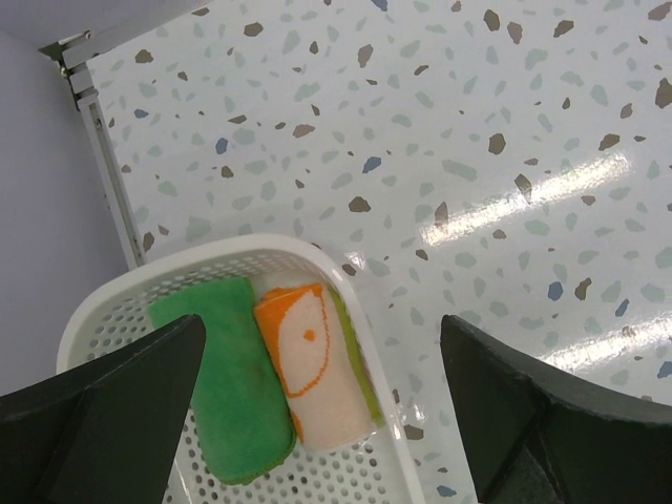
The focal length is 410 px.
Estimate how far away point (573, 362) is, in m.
0.337
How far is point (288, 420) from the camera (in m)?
0.320
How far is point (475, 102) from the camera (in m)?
0.360
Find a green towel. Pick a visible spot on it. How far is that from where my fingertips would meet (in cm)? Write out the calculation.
Where the fingertips would meet: at (320, 323), depth ≈ 14.8 cm
Green towel: at (242, 412), depth ≈ 30.4 cm
Ahead = object depth - fingertip depth = 30.4 - 14.8 = 15.6 cm
Right of the fingertips ≈ -6.7 cm
Down from the fingertips ≈ 9.3 cm
Total distance = √(ahead² + right² + down²) = √(15.6² + (-6.7)² + 9.3²) = 19.4 cm
